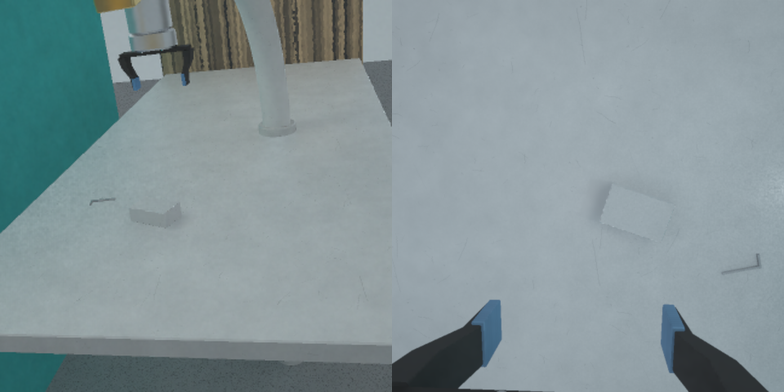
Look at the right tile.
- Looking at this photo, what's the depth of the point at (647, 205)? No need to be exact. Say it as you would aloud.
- thirty-three centimetres
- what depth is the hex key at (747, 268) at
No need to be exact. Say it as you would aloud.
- thirty-five centimetres
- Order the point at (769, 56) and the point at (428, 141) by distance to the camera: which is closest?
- the point at (769, 56)
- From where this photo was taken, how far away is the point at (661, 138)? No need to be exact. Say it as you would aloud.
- thirty-four centimetres
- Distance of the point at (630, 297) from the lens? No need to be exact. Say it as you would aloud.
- thirty-seven centimetres
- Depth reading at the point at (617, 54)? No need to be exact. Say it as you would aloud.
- thirty-three centimetres
